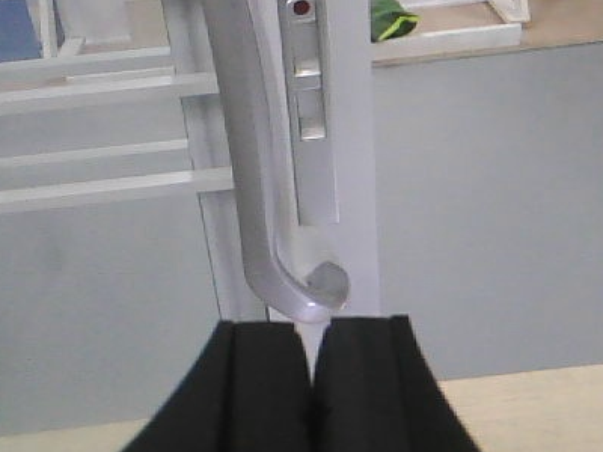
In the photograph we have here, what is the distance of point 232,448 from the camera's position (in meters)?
0.09

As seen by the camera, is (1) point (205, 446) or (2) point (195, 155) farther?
(2) point (195, 155)

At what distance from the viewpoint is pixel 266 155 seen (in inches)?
16.01

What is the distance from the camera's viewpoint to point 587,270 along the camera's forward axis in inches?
64.10

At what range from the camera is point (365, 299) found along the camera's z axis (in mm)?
529

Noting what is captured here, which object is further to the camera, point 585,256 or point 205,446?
point 585,256

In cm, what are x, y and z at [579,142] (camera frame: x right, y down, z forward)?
(75.9, -22.9, 204.5)

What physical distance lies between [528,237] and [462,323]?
338 mm

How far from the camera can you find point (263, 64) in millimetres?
428

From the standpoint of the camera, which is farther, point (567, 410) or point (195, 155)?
point (567, 410)

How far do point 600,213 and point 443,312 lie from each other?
0.52m

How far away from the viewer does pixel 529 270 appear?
1.65 meters

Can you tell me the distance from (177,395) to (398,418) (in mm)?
28

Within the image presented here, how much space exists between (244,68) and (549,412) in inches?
44.35

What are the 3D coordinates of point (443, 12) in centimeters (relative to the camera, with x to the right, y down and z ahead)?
(53.5, -80.2, 278.3)

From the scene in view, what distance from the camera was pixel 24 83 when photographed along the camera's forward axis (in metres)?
0.47

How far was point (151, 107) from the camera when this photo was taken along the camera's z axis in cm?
44.9
